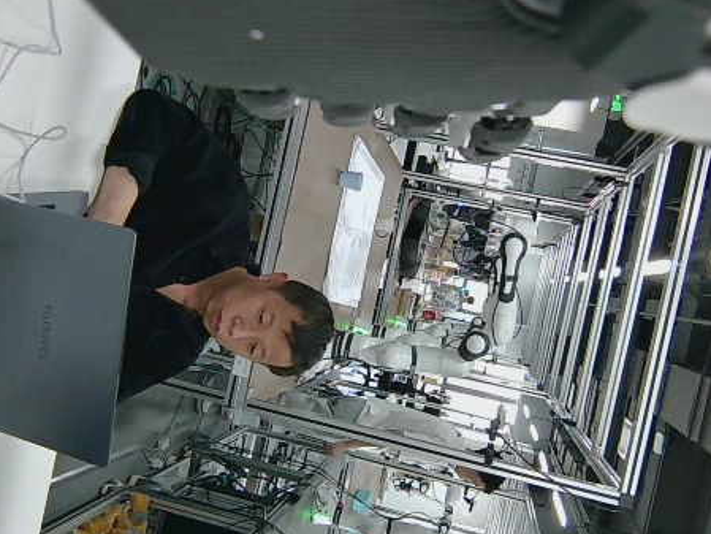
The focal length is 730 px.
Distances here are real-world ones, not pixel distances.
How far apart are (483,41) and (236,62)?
3.5 centimetres

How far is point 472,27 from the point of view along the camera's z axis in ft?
0.30

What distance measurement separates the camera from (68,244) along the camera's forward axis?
2.957 feet

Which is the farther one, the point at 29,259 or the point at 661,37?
the point at 29,259

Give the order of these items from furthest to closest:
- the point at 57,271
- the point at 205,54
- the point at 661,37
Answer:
the point at 57,271 → the point at 205,54 → the point at 661,37

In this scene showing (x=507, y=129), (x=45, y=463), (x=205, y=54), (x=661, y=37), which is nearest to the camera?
(x=661, y=37)

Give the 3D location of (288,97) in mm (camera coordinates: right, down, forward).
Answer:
(-11, -28, 123)

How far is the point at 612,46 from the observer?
3.31 inches

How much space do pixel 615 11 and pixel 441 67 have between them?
28 millimetres

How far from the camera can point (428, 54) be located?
0.10 meters

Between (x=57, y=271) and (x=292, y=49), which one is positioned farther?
(x=57, y=271)

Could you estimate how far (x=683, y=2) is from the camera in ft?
0.24

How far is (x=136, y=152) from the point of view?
109.4 centimetres

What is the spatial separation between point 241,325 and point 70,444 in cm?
35.8

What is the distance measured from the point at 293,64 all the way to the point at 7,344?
3.094 feet

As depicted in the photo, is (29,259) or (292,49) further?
(29,259)

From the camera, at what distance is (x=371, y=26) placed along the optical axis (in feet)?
0.31

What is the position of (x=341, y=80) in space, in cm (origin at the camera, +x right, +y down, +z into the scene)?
(-0.2, -2.7, 10.8)

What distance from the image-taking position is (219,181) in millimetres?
1311

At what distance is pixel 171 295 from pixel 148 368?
133 millimetres

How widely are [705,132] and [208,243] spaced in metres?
1.23

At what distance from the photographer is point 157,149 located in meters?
1.13

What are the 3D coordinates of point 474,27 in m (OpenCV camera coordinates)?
(0.015, -0.030, 0.093)
